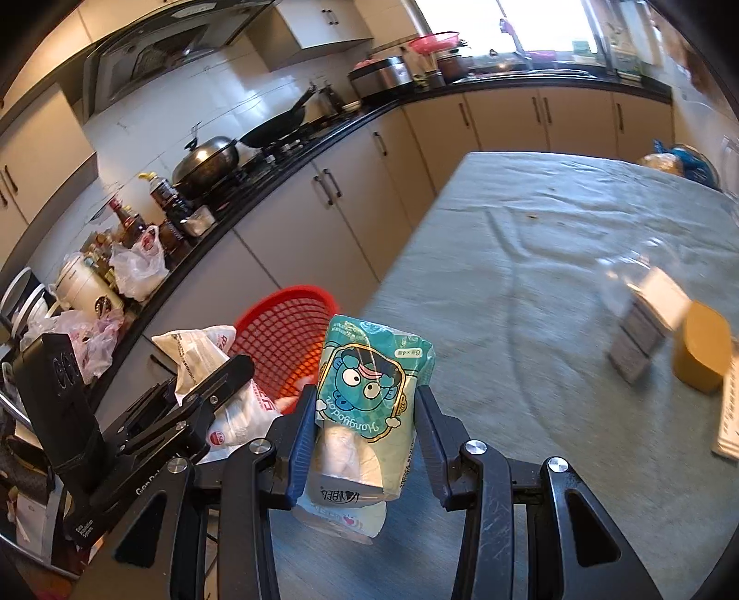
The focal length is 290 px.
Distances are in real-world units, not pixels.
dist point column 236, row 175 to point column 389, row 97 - 0.929 m
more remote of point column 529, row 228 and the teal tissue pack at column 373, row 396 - point column 529, row 228
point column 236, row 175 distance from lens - 0.854 m
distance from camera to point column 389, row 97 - 1.156 m
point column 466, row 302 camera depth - 0.250 m
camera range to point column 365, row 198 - 1.120 m
